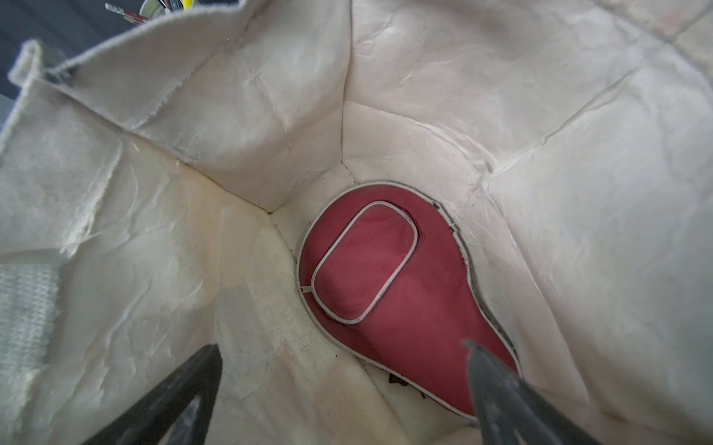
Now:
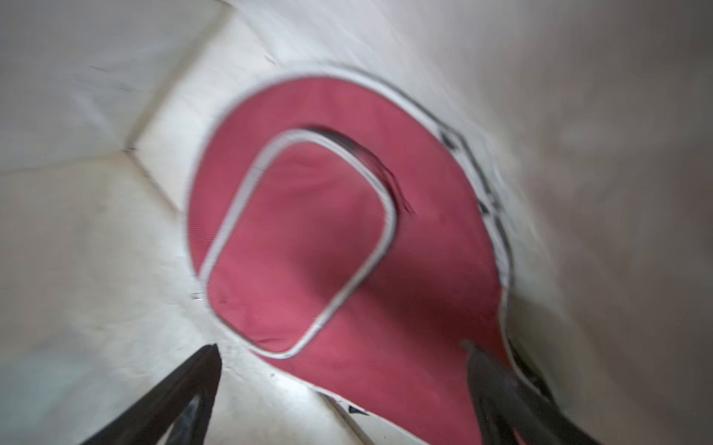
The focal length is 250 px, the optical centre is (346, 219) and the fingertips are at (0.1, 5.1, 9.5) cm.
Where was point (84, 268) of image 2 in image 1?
[252, 259]
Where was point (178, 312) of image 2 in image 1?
[286, 301]
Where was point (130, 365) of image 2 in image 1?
[266, 319]
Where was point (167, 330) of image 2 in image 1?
[281, 309]
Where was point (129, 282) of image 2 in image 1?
[266, 275]
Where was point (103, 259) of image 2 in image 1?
[258, 259]
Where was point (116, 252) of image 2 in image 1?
[263, 258]
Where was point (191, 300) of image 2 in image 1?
[294, 295]
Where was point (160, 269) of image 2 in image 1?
[278, 274]
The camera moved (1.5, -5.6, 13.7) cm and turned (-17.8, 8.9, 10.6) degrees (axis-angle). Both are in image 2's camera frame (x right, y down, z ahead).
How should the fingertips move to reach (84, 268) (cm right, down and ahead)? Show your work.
In image 1: (252, 259)
Lens distortion: small
Corrected for the turn = (252, 259) rotated by (17.8, -8.9, -10.6) degrees = (208, 203)
Parallax in x = 208 - 84 = 124 px
Pixels from centre = 208 - 346 = -138 px
Depth = (focal length * move right - pixels from centre * move ahead) / parallax = (250 * 1.5 - (-138) * 13.7) / 124 = (375 - (-1890.6)) / 124 = 2265.6 / 124 = 18.3 cm
Right of the camera: about -19.2 cm
Down from the camera: about 3.4 cm
From the fingertips = (right, down, depth) - fingertips = (-19.2, 3.4, 18.3) - (0.1, 5.1, 9.5) = (-19.3, -1.7, 8.8) cm
Between the fingers? no
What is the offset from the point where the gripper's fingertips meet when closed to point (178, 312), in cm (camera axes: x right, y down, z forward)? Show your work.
In image 1: (286, 301)
Lens distortion: small
Corrected for the turn = (286, 301) rotated by (17.8, -8.9, -10.6) degrees = (257, 236)
Parallax in x = 257 - 178 = 79 px
Pixels from centre = 257 - 346 = -89 px
Depth = (focal length * move right - pixels from centre * move ahead) / parallax = (250 * 1.5 - (-89) * 13.7) / 79 = (375 - (-1219.3)) / 79 = 1594.3 / 79 = 20.2 cm
Right of the camera: about -13.6 cm
Down from the camera: about 7.1 cm
From the fingertips = (right, down, depth) - fingertips = (-13.6, 7.1, 20.2) - (0.1, 5.1, 9.5) = (-13.7, 2.0, 10.7) cm
Between the fingers? no
